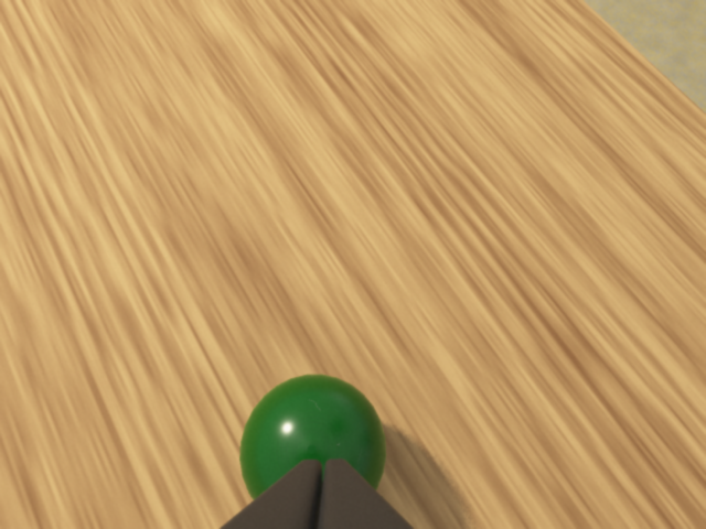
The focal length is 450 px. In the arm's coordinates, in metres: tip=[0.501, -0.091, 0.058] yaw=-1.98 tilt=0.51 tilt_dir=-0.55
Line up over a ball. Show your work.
Ball: at (311, 431)
Where the gripper would land: (324, 468)
Offset right in the picture: about -0.004 m
Offset up in the picture: about 0.012 m
Picture right, in the arm's axes = (cos(yaw), sin(yaw)) = (cos(-1.98), sin(-1.98)) = (-0.398, -0.917)
Picture up, in the arm's axes = (-sin(yaw), cos(yaw)) = (0.917, -0.398)
Move = offset right * picture right + offset up * picture up = -0.004 * (-0.398, -0.917) + 0.012 * (0.917, -0.398) = (0.013, -0.001) m
Target = tip + move = (0.501, -0.091) + (0.013, -0.001) = (0.514, -0.092) m
Distance to move = sqrt(0.013^2 + (-0.001)^2) = 0.013 m
Lined up already (within 0.02 m)? 0.013 < 0.02, so yes
